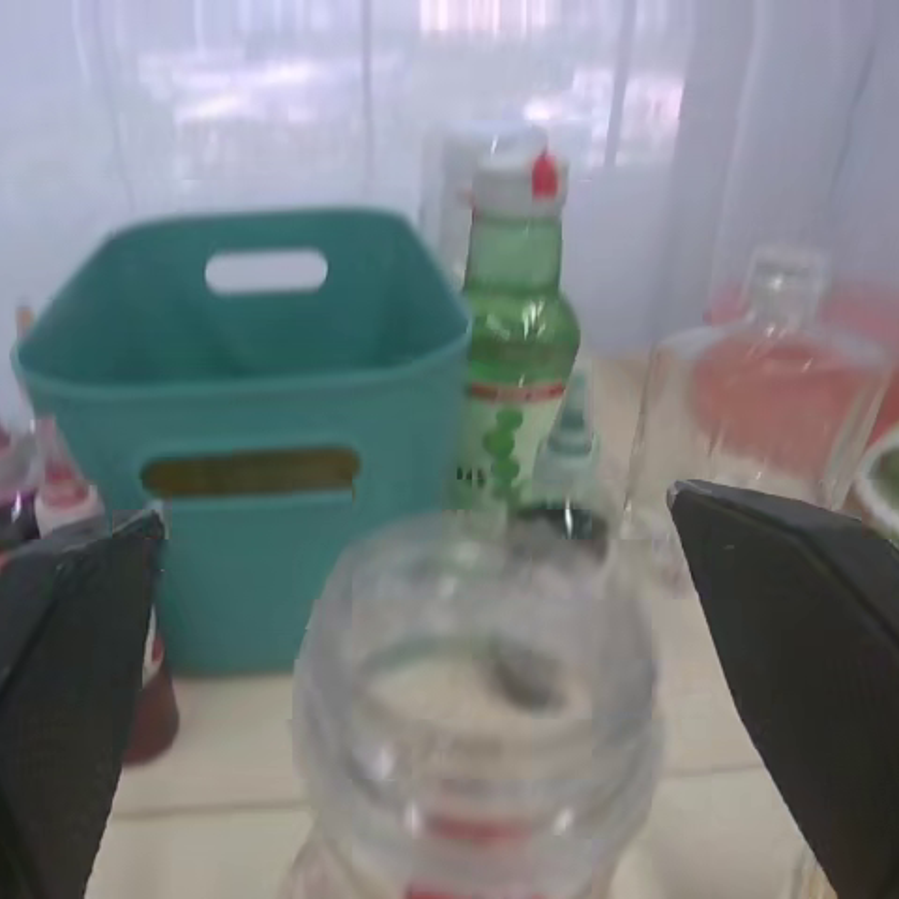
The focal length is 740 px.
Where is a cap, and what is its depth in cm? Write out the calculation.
Position in the image: (515, 186)
Edge pixels: (472, 184), (566, 184)
Apparent size = 566 - 472 = 94 px
Physical size ≈ 4.1 cm
Distance = focal length × physical size / apparent size = 740 × 4.1 / 94 = 32.3 cm
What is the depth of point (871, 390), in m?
0.35
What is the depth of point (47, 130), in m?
0.63
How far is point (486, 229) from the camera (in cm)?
32.3
